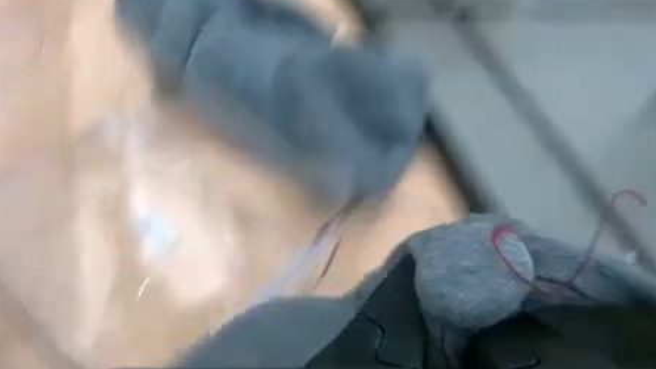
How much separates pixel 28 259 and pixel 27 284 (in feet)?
0.06

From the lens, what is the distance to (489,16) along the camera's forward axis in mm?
2554

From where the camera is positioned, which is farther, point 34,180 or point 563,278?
point 34,180

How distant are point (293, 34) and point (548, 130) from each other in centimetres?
180.2

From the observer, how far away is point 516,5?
269.0cm

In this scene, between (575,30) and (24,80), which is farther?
(575,30)

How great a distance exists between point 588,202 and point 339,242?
1.64 meters

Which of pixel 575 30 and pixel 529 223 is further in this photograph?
pixel 575 30

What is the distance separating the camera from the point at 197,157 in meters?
0.42

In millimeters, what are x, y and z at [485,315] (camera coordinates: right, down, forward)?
(24, 20, 69)

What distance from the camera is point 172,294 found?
1.122 ft

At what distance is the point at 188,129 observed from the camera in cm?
44.2

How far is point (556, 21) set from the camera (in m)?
2.65

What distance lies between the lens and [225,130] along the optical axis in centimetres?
44.1

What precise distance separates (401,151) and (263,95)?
0.425ft

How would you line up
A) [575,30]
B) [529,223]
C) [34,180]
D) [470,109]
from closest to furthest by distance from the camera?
[34,180] → [529,223] → [470,109] → [575,30]

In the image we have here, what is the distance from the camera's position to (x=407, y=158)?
43.8 centimetres

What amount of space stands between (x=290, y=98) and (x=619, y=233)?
1.66 meters

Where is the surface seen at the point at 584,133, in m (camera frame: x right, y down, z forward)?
(1.125, -0.224, 1.990)

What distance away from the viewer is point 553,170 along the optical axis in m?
1.80

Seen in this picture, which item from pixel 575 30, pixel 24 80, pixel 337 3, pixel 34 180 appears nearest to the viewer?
pixel 34 180

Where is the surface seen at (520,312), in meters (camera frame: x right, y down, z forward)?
(0.030, 0.020, 0.071)

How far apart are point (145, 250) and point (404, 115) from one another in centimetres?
24.0
